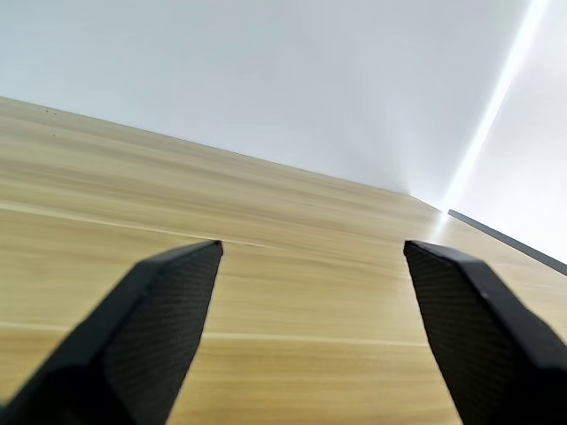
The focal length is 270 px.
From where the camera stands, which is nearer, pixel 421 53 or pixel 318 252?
pixel 318 252

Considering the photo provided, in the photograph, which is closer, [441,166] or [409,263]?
[409,263]

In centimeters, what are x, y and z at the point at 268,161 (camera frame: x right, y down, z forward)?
(-4.7, -16.9, 68.7)

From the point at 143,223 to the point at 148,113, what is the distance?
1.428 feet

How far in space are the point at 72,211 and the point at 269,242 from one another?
0.639 feet

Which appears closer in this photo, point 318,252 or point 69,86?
point 318,252

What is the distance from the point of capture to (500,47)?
67.3cm

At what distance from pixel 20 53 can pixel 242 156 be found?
1.532ft

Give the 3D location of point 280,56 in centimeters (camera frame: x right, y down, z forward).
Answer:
(-1.5, -37.2, 58.4)

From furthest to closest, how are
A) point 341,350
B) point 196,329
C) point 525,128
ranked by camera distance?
1. point 525,128
2. point 341,350
3. point 196,329

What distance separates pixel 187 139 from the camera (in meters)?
0.626

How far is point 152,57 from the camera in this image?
54.8cm

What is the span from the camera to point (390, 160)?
0.741 metres

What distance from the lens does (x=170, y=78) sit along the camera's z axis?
56.9 cm

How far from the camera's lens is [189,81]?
576 millimetres

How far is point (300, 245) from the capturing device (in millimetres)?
323

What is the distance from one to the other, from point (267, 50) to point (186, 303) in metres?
0.639

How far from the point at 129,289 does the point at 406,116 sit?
0.783 metres

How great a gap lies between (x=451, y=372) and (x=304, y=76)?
2.164ft

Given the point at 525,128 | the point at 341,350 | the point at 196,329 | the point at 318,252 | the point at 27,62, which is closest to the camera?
the point at 196,329

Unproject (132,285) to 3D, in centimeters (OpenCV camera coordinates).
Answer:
(-3.5, 1.3, 6.2)

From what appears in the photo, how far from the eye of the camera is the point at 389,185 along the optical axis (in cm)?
77.2

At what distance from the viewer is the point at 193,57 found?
1.832 ft
